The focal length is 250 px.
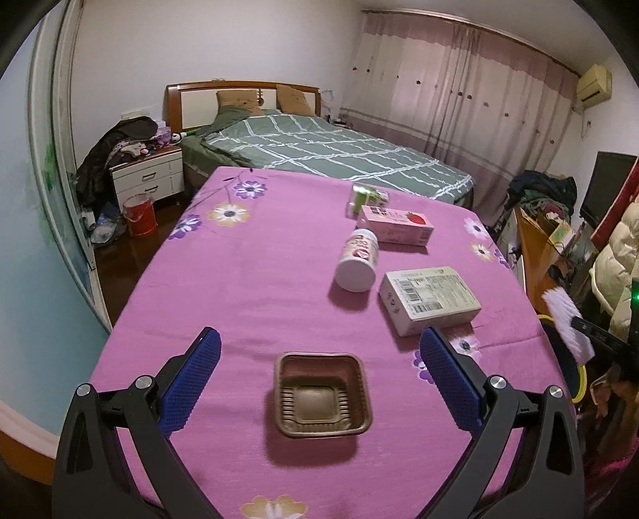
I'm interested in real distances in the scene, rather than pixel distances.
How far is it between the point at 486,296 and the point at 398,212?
0.668ft

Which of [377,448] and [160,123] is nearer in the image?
[377,448]

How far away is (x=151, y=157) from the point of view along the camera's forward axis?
1.36 m

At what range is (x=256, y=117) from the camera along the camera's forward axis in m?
1.85

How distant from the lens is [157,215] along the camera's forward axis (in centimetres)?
163.1

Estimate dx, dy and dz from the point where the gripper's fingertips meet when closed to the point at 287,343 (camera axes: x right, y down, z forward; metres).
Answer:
(-0.028, 0.041, 0.092)

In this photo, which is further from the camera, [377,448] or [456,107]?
[456,107]

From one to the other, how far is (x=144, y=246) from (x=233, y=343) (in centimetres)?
159.6

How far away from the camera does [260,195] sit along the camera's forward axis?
0.44 m

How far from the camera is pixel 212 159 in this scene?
4.441ft

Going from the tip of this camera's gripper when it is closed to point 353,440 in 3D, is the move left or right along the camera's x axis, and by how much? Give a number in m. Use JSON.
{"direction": "right", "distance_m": 0.029}

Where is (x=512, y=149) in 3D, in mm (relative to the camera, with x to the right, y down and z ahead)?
(2261, -1314, 1940)

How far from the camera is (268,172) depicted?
500 millimetres

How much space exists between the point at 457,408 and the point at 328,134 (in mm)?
2361

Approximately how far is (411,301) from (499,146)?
9.993 ft

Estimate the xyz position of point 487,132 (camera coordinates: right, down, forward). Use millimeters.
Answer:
(1998, -1535, 2068)

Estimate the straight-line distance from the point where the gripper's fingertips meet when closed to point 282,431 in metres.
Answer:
0.08

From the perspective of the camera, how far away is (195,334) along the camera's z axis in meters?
0.21

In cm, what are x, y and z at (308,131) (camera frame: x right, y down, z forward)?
(-7.5, -123.1, 207.4)

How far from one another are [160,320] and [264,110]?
97.89 inches

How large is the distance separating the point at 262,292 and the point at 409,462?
228 mm

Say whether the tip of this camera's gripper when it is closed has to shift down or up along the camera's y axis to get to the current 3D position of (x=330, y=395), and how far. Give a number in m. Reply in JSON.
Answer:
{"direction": "down", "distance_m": 0.077}

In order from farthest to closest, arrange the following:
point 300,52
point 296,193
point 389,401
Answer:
point 300,52 > point 296,193 > point 389,401

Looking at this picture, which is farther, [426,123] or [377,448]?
[426,123]

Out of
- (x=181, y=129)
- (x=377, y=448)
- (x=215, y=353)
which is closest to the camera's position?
(x=215, y=353)

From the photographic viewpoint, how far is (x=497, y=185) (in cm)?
221.2

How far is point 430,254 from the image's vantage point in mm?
381
